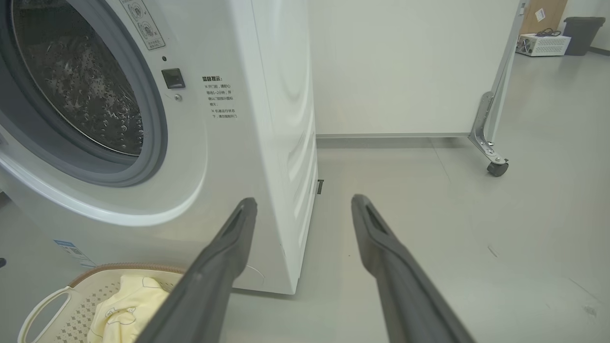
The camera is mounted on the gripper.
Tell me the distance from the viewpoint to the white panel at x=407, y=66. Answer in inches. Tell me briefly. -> Maybe 31.4in.
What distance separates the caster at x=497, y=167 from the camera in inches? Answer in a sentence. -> Its depth is about 30.7in.
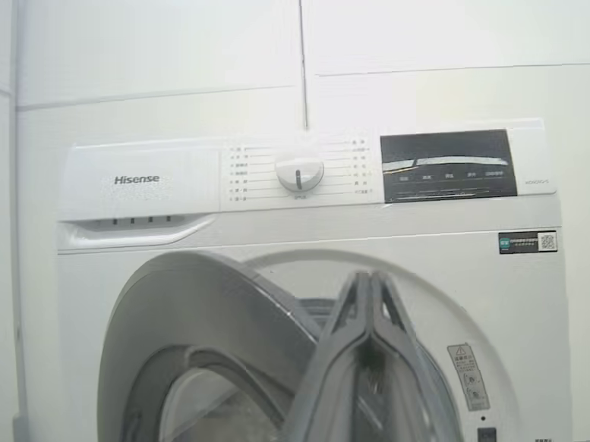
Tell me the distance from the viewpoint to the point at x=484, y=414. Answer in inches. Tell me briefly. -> Maybe 15.1in.
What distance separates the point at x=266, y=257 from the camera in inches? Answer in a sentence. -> Its depth is about 15.9in.
